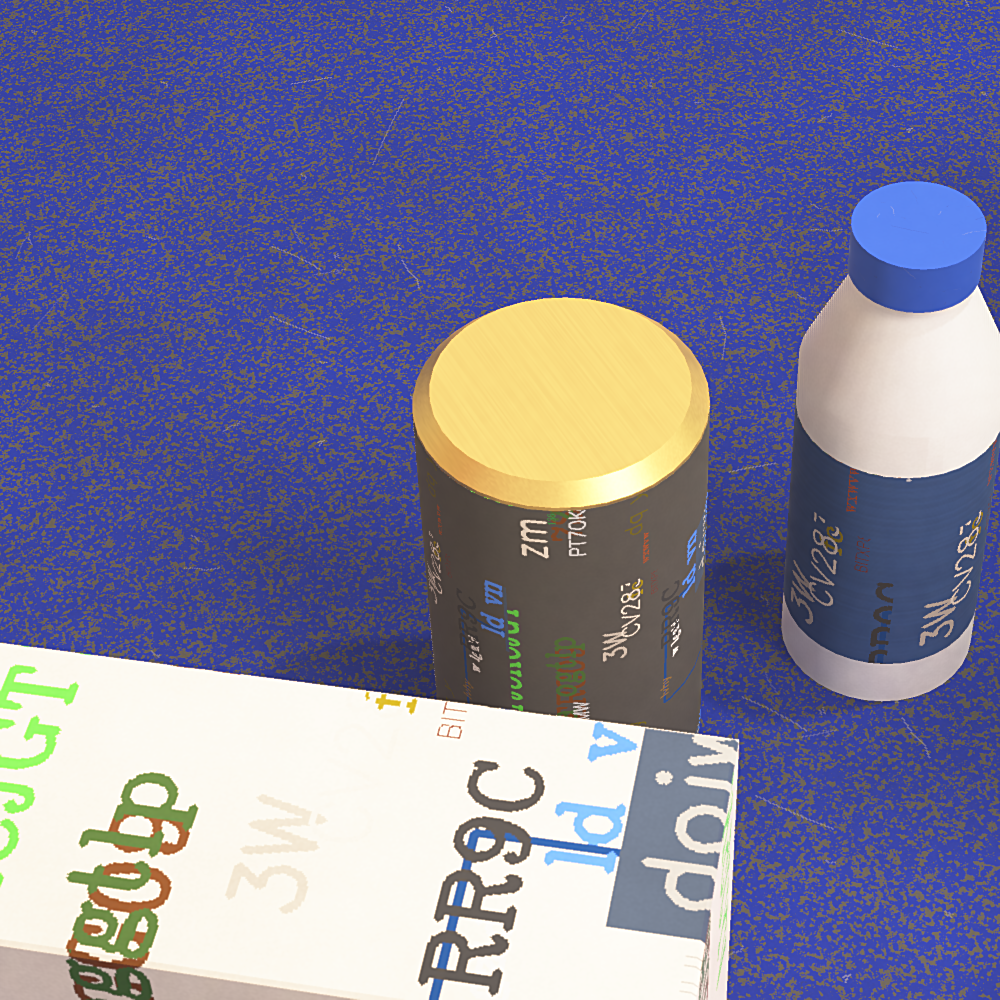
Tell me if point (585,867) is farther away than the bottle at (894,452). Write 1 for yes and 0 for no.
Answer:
0
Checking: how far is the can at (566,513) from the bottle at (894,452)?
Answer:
Approximately 3.5 inches.
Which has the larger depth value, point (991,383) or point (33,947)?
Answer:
Point (991,383).
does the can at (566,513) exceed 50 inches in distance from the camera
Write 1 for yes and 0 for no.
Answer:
0
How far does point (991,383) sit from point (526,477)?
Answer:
Approximately 4.6 inches.
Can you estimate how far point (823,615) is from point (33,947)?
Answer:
Approximately 10.8 inches.
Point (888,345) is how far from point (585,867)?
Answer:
Approximately 7.6 inches.
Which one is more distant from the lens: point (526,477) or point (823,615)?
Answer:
Point (823,615).
